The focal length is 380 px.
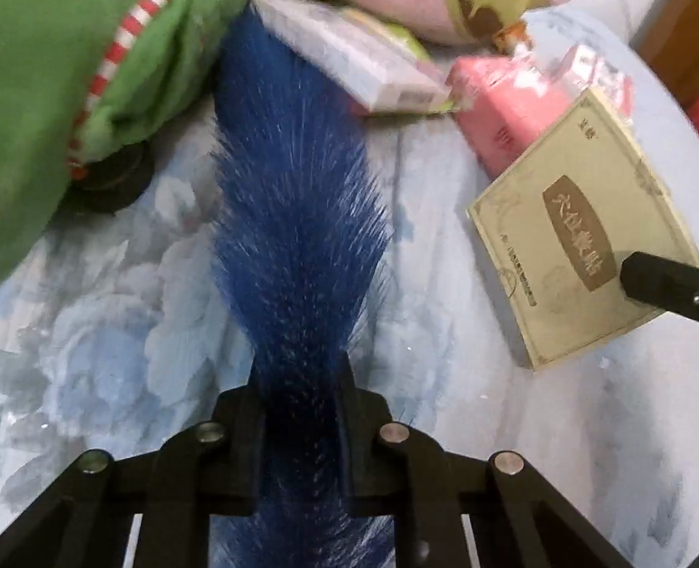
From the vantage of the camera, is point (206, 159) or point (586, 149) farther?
point (206, 159)

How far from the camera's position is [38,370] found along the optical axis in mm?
145

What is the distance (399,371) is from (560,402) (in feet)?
0.350

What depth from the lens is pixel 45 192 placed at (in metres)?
0.101

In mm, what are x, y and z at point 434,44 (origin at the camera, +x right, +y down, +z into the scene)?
(86, -216, 292)

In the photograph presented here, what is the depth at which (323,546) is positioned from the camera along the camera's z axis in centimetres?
9.8

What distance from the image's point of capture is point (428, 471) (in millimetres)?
67

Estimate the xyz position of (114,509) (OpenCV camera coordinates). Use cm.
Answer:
(-4.4, 4.6, 5.4)

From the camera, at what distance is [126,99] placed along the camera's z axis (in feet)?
0.359

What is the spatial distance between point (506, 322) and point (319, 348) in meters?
0.142

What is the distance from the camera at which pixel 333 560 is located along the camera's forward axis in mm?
97

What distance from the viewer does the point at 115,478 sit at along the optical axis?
0.194 feet

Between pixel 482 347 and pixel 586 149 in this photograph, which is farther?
pixel 482 347

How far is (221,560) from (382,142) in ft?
0.834

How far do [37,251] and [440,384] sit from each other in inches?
9.46

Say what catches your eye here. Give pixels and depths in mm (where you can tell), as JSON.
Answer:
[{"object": "green plush", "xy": [53, 82], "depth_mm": 74}, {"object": "white box", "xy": [348, 45]}, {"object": "table", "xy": [65, 340], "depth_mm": 155}, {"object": "blue brush", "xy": [299, 192]}]

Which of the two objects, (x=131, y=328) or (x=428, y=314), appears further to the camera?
(x=428, y=314)

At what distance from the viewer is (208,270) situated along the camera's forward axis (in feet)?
0.607
